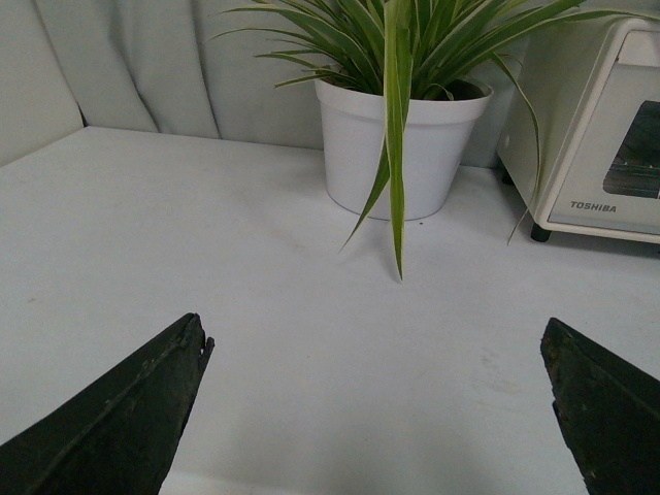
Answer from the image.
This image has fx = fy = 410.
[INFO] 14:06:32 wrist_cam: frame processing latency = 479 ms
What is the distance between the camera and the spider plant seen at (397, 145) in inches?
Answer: 11.6 in
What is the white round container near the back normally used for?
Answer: It is normally used for holding soil and a growing plant.
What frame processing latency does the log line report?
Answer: The log line reports a latency of 479 ms.
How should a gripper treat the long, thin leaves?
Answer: It should move around them gently without pulling or pinching them, as they can bend or tear.
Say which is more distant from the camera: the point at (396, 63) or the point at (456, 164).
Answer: the point at (456, 164)
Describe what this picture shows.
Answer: Two dark gripper fingers reach over a white surface with a leafy green plant in a white pot and part of a Toshiba appliance at the back, in front of a pale grey curtain.
